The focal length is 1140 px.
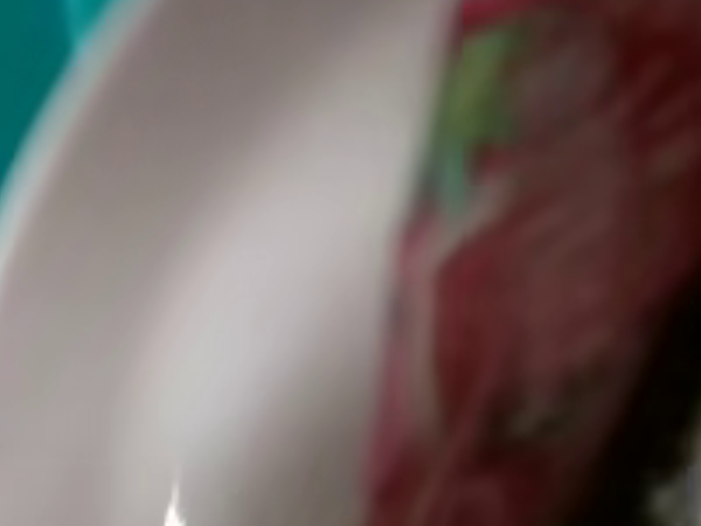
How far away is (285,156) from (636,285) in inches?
1.05

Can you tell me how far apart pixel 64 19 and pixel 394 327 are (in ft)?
0.129

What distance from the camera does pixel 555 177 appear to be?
2.77 inches

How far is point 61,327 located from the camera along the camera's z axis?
0.088m

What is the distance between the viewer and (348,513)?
0.096m

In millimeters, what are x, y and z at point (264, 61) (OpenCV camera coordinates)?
(-5, -13, 75)

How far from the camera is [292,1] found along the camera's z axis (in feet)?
0.239

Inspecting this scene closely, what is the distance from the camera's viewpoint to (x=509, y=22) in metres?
0.070

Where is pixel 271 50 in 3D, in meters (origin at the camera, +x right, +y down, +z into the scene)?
(-0.005, -0.013, 0.075)

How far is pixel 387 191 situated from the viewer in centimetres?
8.6

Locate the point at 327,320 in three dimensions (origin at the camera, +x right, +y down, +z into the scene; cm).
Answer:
(-0.2, 0.5, 8.9)

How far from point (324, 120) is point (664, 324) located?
0.027 meters

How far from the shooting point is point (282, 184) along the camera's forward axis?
0.084 m

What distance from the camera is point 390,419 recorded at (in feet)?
0.270

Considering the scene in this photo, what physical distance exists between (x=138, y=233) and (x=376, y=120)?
0.75 inches

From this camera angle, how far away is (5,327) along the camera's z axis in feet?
0.286

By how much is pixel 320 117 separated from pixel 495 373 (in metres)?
0.022
